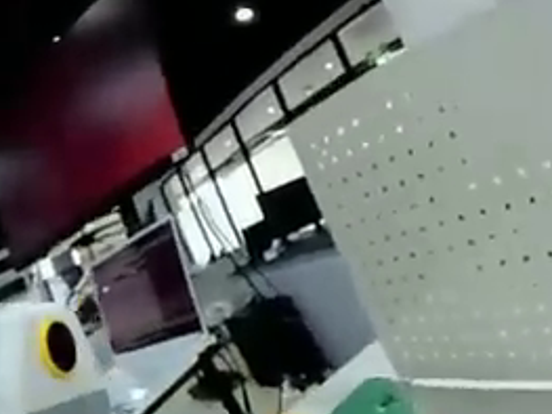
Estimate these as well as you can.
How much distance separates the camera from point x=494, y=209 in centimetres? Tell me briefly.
Roughly 36.4 centimetres.
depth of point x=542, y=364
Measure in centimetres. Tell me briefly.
The camera is 36.8 centimetres from point x=542, y=364.
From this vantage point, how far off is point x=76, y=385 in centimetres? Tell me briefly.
Roughly 17.3 centimetres from the viewpoint.
